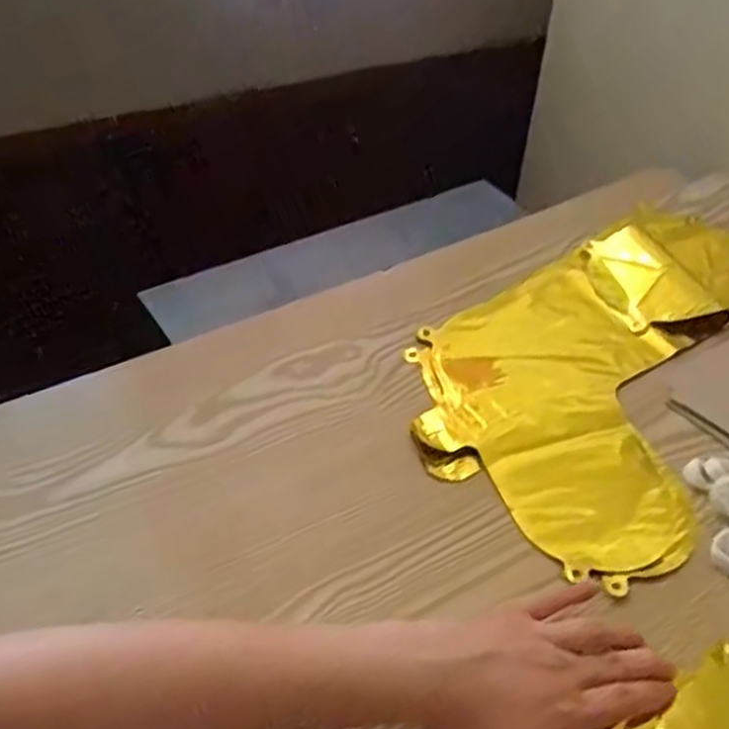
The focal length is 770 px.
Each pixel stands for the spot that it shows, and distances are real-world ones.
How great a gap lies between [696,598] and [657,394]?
0.602 ft

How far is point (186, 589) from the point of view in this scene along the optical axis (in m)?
0.455

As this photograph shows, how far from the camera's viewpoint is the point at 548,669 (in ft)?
1.309

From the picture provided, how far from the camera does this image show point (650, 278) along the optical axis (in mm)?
686

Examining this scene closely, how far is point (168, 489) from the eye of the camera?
1.664 ft

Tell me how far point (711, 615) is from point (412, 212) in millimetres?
497

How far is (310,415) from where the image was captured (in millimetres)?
558

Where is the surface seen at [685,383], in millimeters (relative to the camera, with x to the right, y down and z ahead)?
(256, 15, 608)

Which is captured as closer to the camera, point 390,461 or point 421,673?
point 421,673

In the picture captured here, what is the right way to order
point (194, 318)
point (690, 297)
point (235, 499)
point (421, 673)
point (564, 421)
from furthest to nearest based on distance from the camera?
1. point (194, 318)
2. point (690, 297)
3. point (564, 421)
4. point (235, 499)
5. point (421, 673)

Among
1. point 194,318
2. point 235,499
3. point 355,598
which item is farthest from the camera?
point 194,318

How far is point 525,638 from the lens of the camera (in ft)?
1.343

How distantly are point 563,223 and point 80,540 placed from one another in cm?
51.5

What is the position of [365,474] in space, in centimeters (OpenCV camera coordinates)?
(0.1, 7.4, 52.2)

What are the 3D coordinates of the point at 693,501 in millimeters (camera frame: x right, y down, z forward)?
(222, 93, 517)

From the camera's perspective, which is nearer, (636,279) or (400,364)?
(400,364)

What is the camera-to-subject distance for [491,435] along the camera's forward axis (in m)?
0.553

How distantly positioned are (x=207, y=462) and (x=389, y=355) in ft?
0.563

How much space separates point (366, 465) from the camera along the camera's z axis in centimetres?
52.7

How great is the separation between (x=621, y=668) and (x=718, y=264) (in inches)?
17.43

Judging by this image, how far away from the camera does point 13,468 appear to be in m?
0.516

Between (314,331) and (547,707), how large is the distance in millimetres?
338
